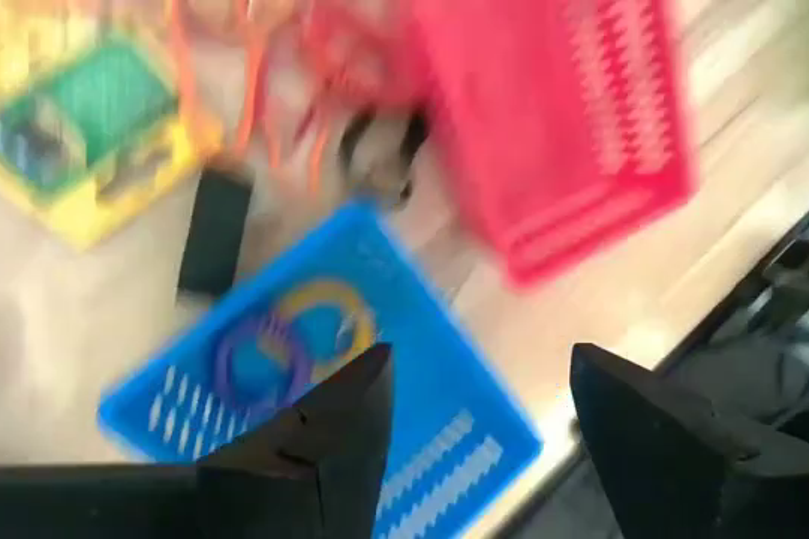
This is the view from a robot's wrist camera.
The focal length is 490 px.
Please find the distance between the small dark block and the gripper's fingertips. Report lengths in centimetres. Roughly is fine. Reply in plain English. The small dark block is located 13 centimeters from the end effector's fingertips.
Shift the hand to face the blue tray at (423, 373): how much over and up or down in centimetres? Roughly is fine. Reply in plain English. The end effector points straight at the blue tray after shifting 2 centimeters left and 9 centimeters down.
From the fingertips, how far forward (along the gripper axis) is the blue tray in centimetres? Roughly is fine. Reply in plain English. The axial distance from the jaws to the blue tray is 13 centimeters.
